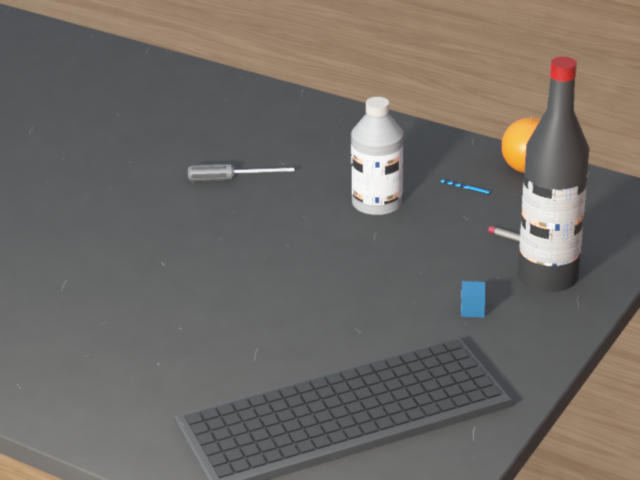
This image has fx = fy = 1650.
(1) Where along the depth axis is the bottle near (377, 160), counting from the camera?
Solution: about 216 cm
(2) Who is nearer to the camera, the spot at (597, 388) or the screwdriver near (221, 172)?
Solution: the screwdriver near (221, 172)
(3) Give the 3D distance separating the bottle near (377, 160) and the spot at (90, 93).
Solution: about 56 cm
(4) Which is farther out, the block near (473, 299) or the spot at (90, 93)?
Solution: the spot at (90, 93)
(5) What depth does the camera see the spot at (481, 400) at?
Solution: about 186 cm
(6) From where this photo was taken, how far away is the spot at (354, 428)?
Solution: about 182 cm
